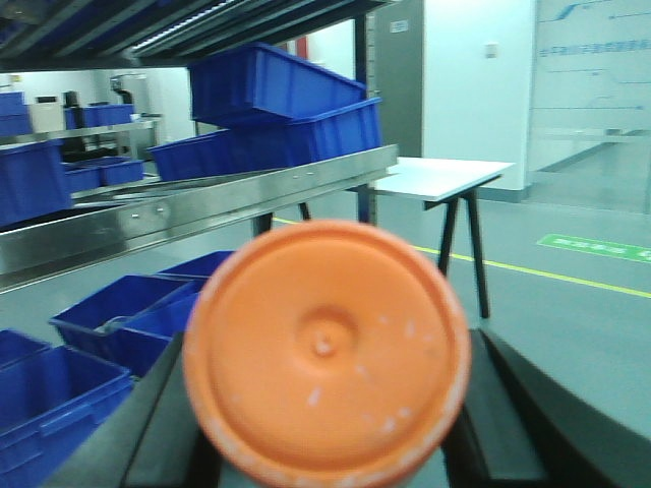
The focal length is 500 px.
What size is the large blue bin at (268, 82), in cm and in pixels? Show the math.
Physical span ≈ 45.4 cm
Edges: (193, 90), (339, 75)
Apparent span = √((339 - 193)² + (90 - 75)²) = 147 px
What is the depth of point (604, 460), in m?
0.068
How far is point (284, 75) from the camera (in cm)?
134.0
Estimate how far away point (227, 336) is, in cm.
8.4
